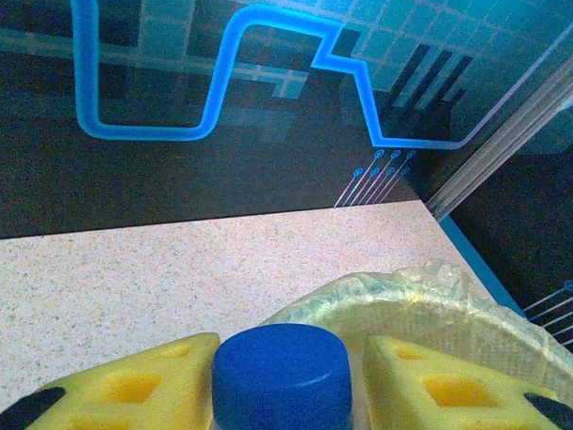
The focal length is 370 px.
Identify the one closer to the camera: the spot at [406, 168] or the spot at [18, 165]. the spot at [18, 165]
Work out how far the bin at [437, 292] is from the camera's viewpoint. about 18.1cm
Could you check which is nearer to the camera, the spot at [217, 124] or the blue-capped bottle at [280, 365]? the blue-capped bottle at [280, 365]
